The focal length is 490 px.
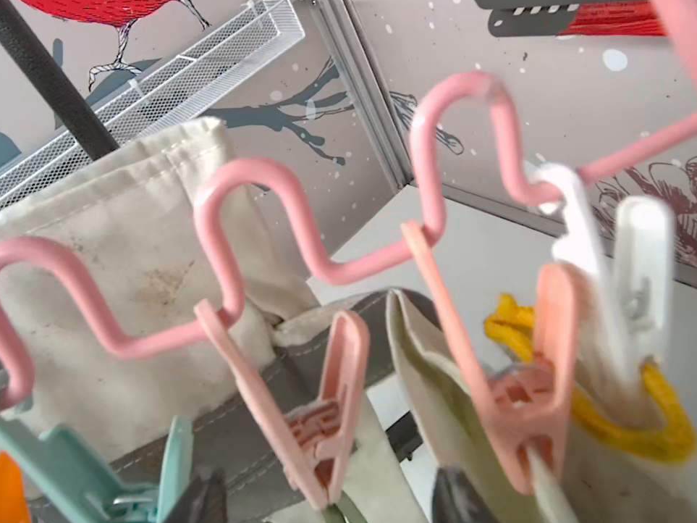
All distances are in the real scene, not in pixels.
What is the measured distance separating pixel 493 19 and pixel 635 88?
8.74 inches

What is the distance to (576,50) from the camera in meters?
0.502

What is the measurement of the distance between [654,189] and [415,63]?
0.343m

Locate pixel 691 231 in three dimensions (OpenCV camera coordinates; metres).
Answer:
(0.361, -0.033, 0.536)

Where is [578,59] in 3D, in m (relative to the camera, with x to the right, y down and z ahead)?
(0.241, -0.200, 0.507)

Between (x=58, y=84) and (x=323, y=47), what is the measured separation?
56.3cm

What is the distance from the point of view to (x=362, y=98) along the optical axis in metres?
0.798

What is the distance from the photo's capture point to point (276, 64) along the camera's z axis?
2.345 ft

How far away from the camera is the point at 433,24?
0.619 m

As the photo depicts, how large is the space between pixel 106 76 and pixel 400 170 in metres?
0.503

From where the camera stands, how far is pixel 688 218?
20.86 inches

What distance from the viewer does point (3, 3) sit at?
222 millimetres

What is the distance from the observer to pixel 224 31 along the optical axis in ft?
2.061

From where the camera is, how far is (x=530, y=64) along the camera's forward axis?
556mm

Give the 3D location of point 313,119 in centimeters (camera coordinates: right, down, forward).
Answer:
(-5.9, -22.1, 78.0)

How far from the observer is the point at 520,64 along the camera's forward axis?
56.8cm
